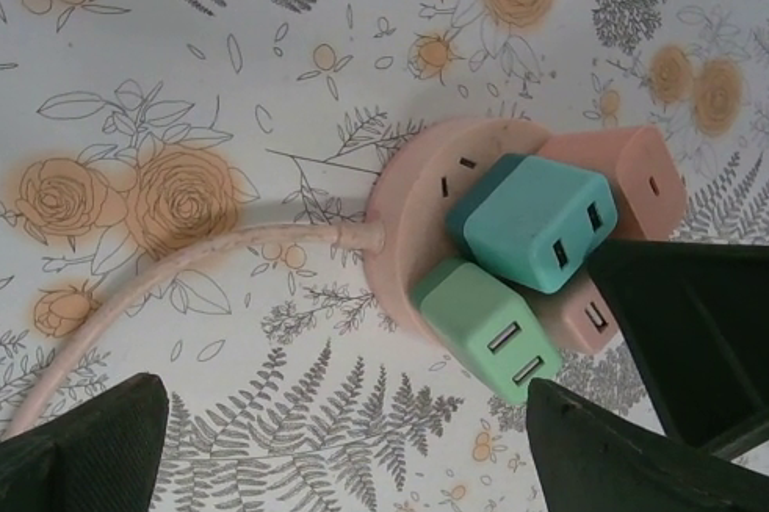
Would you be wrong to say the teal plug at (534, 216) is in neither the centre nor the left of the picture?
no
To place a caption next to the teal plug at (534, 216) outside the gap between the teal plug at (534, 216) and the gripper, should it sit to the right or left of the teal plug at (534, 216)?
right
